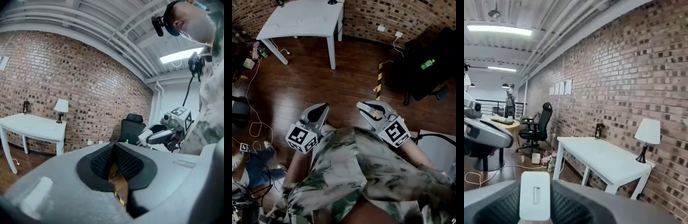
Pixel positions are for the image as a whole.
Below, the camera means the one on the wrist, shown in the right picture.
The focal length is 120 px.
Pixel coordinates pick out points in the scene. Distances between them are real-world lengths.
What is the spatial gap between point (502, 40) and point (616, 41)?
3.299 meters

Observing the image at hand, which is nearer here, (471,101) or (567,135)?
(471,101)

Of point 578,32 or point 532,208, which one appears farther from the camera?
point 578,32

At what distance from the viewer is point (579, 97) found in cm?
198.8

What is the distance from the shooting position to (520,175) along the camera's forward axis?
1.405 m

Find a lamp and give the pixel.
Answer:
(645, 133)

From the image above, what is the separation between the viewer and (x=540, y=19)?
2.169 m

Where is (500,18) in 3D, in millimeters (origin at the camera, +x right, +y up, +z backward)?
(-1472, 2181, -1923)

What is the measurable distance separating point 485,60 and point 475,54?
0.815 meters

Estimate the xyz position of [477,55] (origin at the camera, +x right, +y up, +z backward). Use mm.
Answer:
(-3383, 2255, -3104)

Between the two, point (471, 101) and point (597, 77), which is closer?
point (471, 101)

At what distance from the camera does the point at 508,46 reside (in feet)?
10.793

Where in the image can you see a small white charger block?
(536,196)

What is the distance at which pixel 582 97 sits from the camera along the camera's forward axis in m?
1.939

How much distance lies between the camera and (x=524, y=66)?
4.300 m

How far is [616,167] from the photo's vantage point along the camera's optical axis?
78.1 cm

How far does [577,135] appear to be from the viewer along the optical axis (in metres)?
1.928

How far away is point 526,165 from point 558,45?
2889 mm

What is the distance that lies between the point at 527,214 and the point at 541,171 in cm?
186.4
